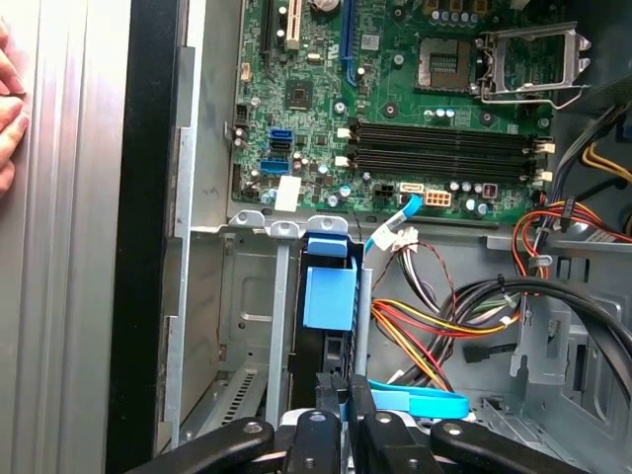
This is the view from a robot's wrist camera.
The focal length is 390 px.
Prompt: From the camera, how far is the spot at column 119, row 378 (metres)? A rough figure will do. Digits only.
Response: 0.15

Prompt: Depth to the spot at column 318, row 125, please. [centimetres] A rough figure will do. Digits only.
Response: 30

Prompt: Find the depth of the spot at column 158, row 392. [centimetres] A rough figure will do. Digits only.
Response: 16

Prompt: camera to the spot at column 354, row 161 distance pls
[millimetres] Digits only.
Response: 294

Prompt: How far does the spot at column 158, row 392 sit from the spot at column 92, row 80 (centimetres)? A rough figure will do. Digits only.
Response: 29

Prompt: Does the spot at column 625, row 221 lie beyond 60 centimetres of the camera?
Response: no

